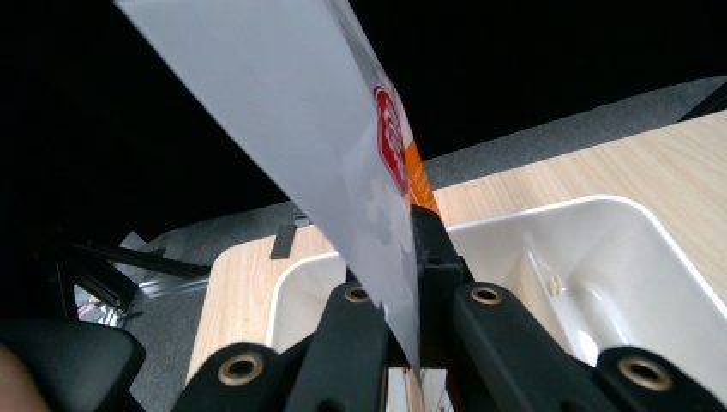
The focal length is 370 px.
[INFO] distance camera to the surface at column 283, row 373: 5.8 centimeters
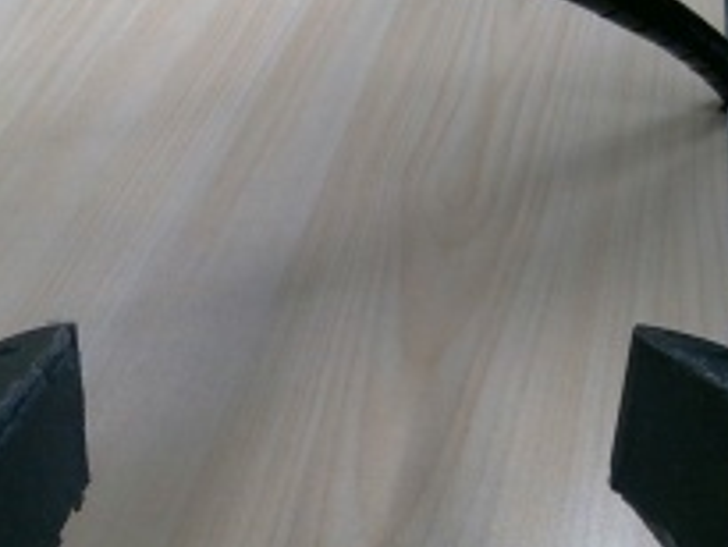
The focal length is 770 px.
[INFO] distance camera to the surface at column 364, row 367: 17.4 centimeters
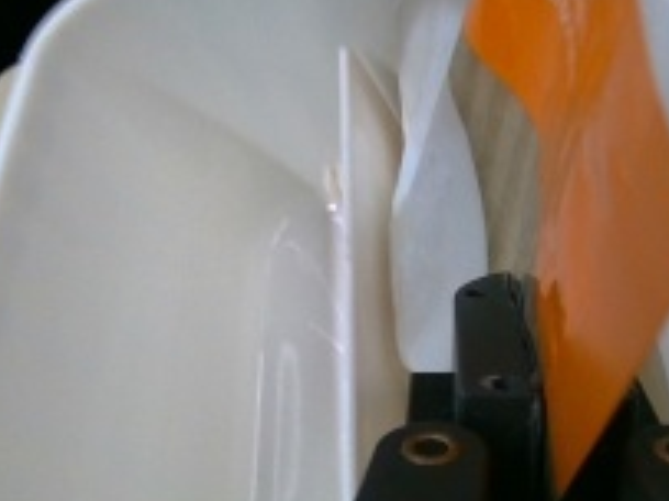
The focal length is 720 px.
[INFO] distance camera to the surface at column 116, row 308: 16.7 centimeters
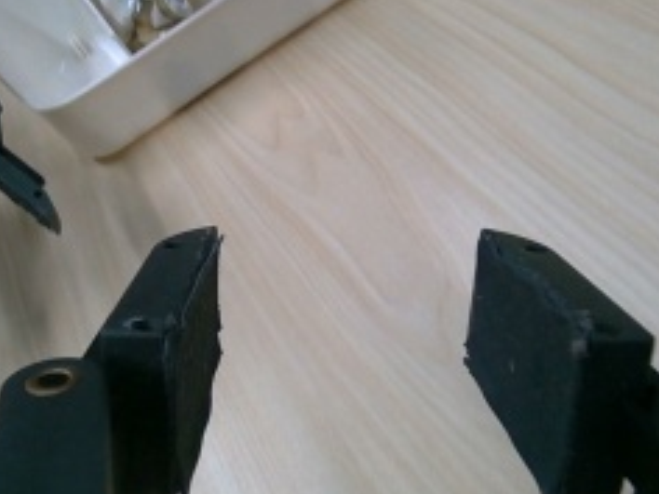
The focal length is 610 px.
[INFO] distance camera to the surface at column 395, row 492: 20.1 centimeters
